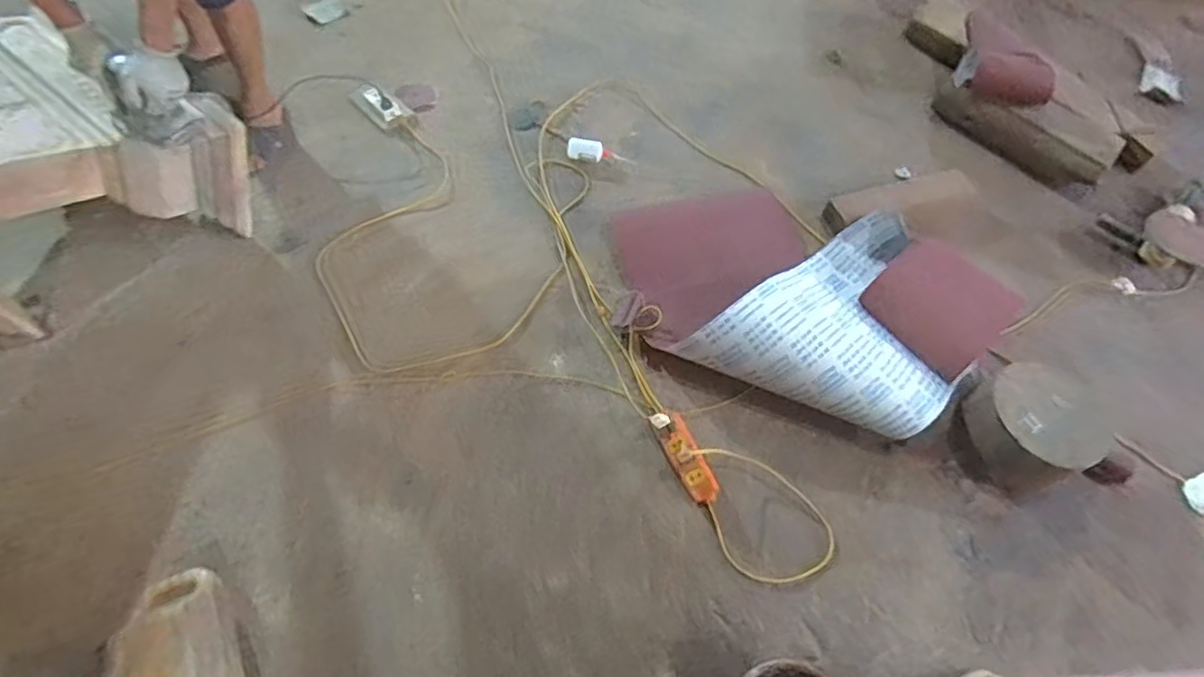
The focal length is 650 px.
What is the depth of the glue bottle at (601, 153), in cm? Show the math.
Edge pixels: (566, 153), (634, 162)
True size ≈ 18.3 cm
Size in the image = √((634 - 566)² + (162 - 153)²) = 69 px
Depth = focal length × true size / size in the image = 650 × 18.3 / 69 = 172.4 cm
